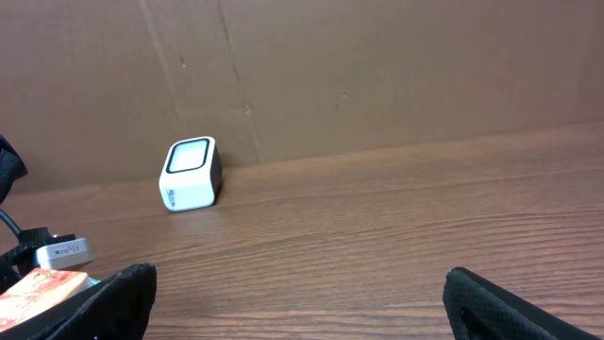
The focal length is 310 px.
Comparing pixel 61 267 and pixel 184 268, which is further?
pixel 184 268

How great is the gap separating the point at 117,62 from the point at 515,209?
71.1cm

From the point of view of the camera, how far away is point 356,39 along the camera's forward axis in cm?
53.0

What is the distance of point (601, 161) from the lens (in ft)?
1.436

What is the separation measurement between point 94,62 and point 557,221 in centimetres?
79.2

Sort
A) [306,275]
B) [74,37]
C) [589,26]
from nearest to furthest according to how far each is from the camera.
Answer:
[306,275] < [589,26] < [74,37]

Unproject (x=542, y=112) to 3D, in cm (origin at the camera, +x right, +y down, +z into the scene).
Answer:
(44.1, -10.1, 55.0)

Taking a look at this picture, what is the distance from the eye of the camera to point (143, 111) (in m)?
0.634

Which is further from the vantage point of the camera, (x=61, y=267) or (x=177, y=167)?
(x=177, y=167)

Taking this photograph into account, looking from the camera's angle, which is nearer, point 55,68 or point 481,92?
point 481,92

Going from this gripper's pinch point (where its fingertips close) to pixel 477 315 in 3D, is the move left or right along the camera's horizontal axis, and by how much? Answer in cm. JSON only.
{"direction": "right", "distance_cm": 4.6}

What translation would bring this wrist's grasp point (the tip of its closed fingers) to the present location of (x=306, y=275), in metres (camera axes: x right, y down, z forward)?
(0.008, 0.085, 0.250)

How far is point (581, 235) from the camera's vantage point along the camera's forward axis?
0.324 meters

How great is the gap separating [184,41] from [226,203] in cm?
31.0

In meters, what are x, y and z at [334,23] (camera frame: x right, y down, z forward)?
(0.060, -0.250, 0.523)

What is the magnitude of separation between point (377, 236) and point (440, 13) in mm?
384

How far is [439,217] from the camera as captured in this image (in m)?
0.392

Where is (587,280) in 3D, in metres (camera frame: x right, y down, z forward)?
(0.262, 0.102, 0.276)

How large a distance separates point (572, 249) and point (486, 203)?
10.3cm

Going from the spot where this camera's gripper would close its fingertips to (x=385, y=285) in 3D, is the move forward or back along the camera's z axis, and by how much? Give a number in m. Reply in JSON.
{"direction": "forward", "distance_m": 0.217}

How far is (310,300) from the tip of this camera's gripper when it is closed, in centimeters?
24.0

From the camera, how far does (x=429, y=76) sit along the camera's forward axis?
54.4 cm

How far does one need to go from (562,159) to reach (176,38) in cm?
67.5

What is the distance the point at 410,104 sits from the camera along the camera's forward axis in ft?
1.868

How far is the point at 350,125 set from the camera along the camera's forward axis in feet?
1.965

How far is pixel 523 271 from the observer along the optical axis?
0.975 feet

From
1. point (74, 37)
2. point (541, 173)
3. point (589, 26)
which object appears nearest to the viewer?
point (541, 173)
